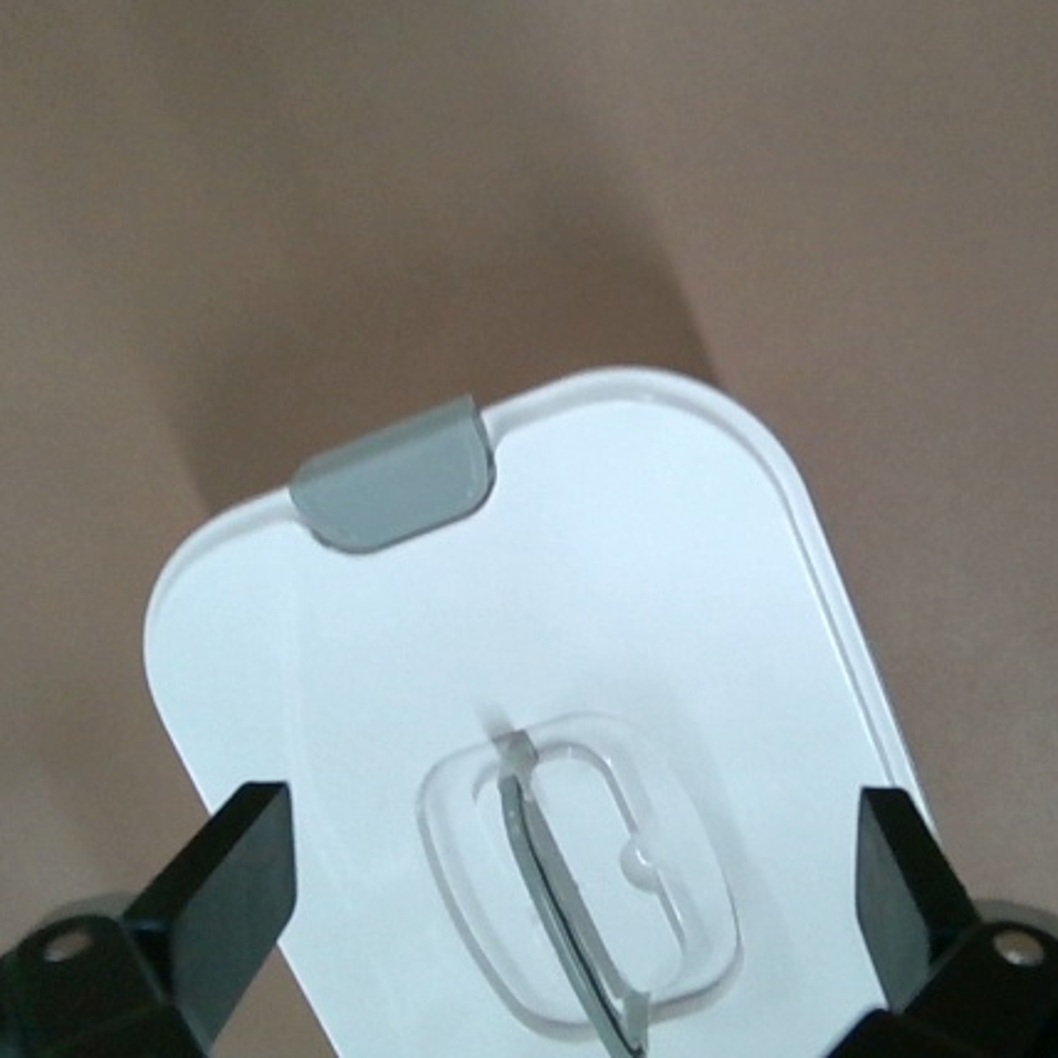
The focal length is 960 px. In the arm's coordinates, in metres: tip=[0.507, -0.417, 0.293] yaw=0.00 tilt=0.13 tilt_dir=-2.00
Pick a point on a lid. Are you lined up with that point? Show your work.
Lid: at (579, 589)
Where the gripper would land: (627, 581)
Error right in the picture ≈ -0.015 m
Error up in the picture ≈ -0.002 m
Picture right, in the arm's axes = (cos(yaw), sin(yaw)) = (cos(0.00), sin(0.00)) = (1.000, 0.000)
Picture up, in the arm's axes = (-sin(yaw), cos(yaw)) = (0.000, 1.000)
Move = error right × picture right + error up × picture up = -0.015 × (1.000, 0.000) + (-0.002) × (0.000, 1.000) = (-0.015, -0.002) m
New position = tip + move = (0.507, -0.417) + (-0.015, -0.002) = (0.492, -0.419) m
Length of the move = √((-0.015)² + (-0.002)²) = 0.015 m
Lined up (within 0.02 m)? 0.015 < 0.02, so yes
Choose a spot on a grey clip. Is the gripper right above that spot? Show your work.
Grey clip: at (399, 475)
Where the gripper would land: (627, 581)
Error right in the picture ≈ -0.068 m
Error up in the picture ≈ 0.036 m
Picture right, in the arm's axes = (cos(yaw), sin(yaw)) = (cos(0.00), sin(0.00)) = (1.000, 0.000)
Picture up, in the arm's axes = (-sin(yaw), cos(yaw)) = (0.000, 1.000)
Move = error right × picture right + error up × picture up = -0.068 × (1.000, 0.000) + 0.036 × (0.000, 1.000) = (-0.068, 0.036) m
New position = tip + move = (0.507, -0.417) + (-0.068, 0.036) = (0.439, -0.381) m
Length of the move = √((-0.068)² + 0.036²) = 0.077 m
Lined up (within 0.02 m)? 0.077 ≥ 0.02, so no
